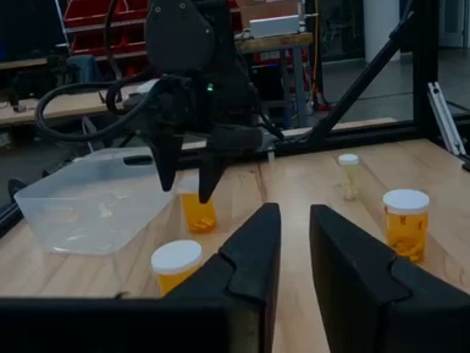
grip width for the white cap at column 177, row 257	45 mm
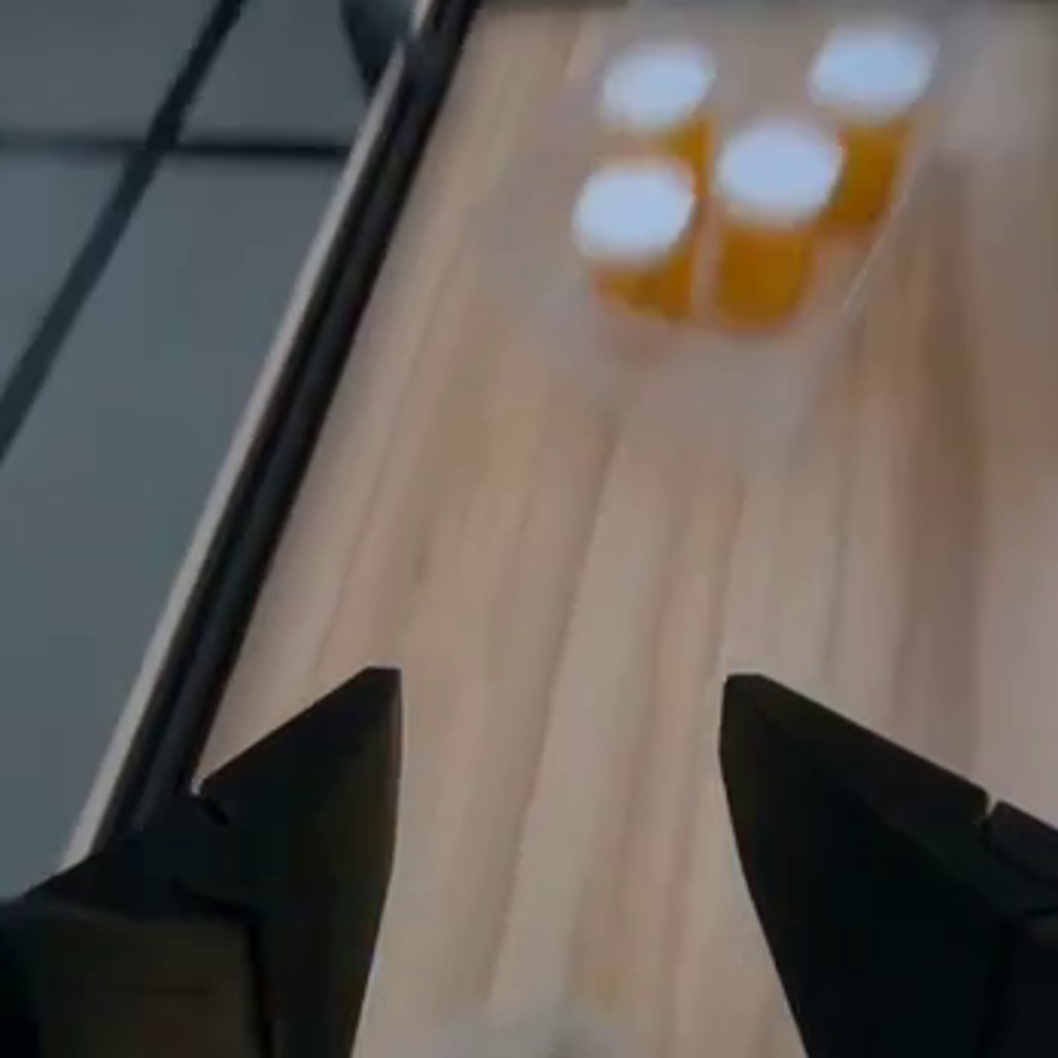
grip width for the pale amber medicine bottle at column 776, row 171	39 mm
